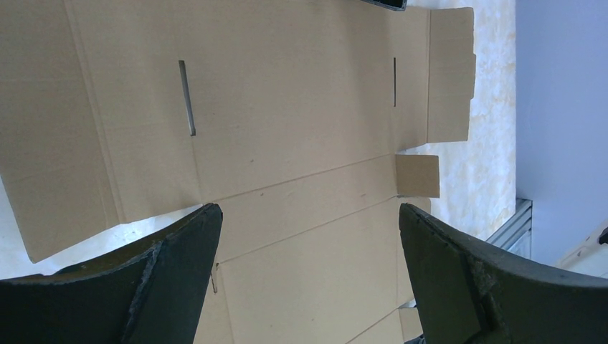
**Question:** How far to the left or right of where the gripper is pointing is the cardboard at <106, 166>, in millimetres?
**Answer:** 150mm left

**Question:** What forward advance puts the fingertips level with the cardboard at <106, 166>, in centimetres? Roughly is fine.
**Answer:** 7cm

